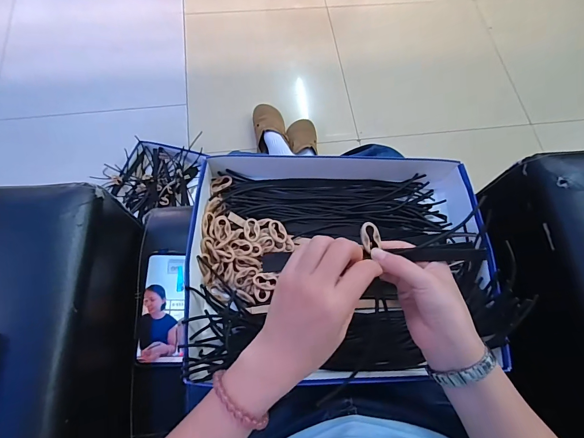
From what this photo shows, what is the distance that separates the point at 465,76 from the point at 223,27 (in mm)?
875

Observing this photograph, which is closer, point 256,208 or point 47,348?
point 47,348

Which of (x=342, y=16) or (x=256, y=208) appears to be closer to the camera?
(x=256, y=208)

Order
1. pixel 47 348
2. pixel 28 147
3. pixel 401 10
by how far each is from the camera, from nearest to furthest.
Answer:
pixel 47 348
pixel 28 147
pixel 401 10

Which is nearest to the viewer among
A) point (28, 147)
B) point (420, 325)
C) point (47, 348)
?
point (420, 325)

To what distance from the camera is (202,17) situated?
119.9cm

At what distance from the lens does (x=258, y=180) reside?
0.482 m

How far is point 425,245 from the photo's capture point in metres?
0.338

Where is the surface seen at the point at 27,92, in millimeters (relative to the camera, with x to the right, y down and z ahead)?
(-880, -422, 1125)

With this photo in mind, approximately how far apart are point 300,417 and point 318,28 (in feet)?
4.199

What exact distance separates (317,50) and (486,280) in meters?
1.074

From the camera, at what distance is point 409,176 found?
483mm

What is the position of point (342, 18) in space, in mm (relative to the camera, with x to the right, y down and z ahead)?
(191, -755, 1270)

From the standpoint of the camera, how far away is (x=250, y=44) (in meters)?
1.213

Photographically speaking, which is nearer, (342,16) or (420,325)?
(420,325)

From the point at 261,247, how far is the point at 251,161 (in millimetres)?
128

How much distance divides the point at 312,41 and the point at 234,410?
1257mm

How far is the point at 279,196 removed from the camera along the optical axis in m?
0.470

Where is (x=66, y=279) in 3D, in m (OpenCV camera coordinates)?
(-0.258, 0.070, 0.386)

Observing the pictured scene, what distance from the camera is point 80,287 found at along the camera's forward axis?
393mm

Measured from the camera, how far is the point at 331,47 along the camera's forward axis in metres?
1.221

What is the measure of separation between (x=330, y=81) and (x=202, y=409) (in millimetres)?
1113

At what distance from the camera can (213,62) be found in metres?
1.177
